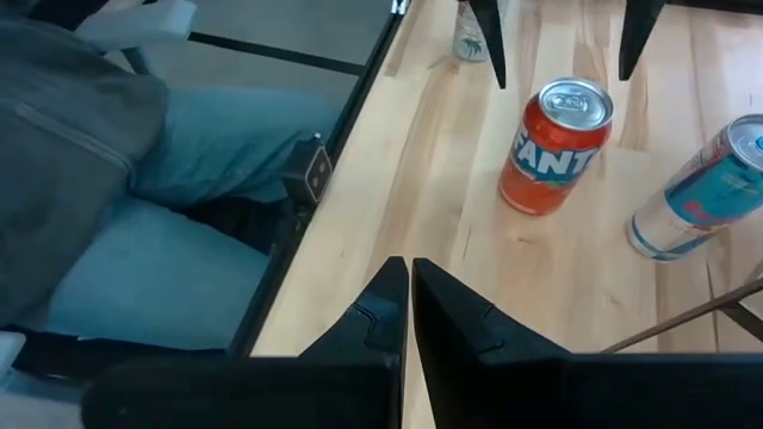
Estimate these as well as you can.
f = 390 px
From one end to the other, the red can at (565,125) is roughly 0.12m.
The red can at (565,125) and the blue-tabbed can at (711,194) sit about 0.11m from each other.
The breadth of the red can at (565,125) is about 0.06m.
